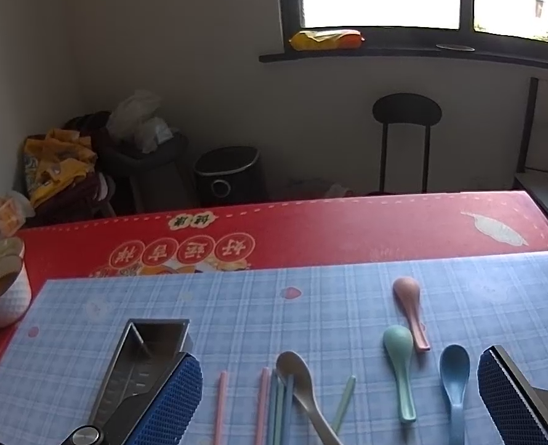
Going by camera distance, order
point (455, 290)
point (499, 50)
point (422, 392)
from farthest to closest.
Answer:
point (499, 50), point (455, 290), point (422, 392)

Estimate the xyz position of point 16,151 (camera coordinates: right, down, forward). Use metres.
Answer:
(-0.851, -0.248, 1.021)

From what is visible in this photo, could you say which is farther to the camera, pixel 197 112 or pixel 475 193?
pixel 197 112

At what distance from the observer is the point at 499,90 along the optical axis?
120.5cm

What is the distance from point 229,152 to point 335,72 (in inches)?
18.93

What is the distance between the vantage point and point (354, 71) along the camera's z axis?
1.254 meters

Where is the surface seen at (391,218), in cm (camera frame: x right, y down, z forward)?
(21.1, -0.9, 66.2)

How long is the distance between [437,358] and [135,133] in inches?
45.73

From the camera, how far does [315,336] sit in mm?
464

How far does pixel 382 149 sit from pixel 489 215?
76.6cm

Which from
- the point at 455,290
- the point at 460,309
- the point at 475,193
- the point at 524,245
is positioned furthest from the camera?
the point at 475,193

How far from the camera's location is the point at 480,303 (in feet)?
1.506

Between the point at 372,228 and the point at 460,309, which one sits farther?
the point at 372,228

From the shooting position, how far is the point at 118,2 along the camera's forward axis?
3.896ft

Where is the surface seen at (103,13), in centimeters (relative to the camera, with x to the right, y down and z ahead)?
(-69.1, -81.3, 121.1)

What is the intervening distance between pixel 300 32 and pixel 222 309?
3.592ft

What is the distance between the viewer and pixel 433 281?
20.09 inches

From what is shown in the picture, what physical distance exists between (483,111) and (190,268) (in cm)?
123.7

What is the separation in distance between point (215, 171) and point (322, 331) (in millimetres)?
909

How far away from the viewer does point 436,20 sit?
124.0 centimetres

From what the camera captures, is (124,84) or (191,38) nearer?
(191,38)

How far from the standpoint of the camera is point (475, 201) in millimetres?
673

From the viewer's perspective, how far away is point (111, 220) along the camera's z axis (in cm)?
81.5
